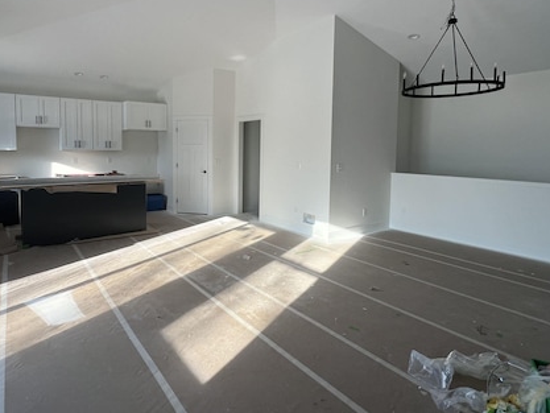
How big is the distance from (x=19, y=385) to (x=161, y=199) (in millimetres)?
5671

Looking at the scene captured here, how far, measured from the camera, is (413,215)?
6.39 meters

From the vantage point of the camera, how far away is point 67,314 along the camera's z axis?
116 inches

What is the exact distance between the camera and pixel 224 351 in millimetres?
2608

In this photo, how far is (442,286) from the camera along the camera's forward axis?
4058 mm

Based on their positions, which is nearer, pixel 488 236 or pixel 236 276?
pixel 236 276

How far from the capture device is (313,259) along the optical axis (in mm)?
4734

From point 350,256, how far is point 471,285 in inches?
51.8

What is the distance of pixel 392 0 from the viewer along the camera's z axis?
4.51 metres

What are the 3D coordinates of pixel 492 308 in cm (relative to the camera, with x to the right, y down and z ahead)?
(187, 86, 360)

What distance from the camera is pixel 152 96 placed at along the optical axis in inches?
311

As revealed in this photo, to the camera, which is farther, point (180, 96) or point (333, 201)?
point (180, 96)

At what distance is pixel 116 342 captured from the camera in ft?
8.55

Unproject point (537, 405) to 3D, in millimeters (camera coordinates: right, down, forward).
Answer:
(1179, 896, 1960)

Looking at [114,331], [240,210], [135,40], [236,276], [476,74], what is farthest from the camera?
[240,210]

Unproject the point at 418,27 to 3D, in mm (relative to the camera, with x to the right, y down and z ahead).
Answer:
(1908, -2444, 4999)

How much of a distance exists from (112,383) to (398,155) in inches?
246

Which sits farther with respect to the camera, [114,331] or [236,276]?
[236,276]

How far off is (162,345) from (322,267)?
2287 millimetres

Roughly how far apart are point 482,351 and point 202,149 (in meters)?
5.50

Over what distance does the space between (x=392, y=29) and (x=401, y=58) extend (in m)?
0.94

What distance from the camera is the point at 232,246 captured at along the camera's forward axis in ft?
16.7

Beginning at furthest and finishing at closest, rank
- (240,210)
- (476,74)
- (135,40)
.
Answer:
1. (240,210)
2. (476,74)
3. (135,40)
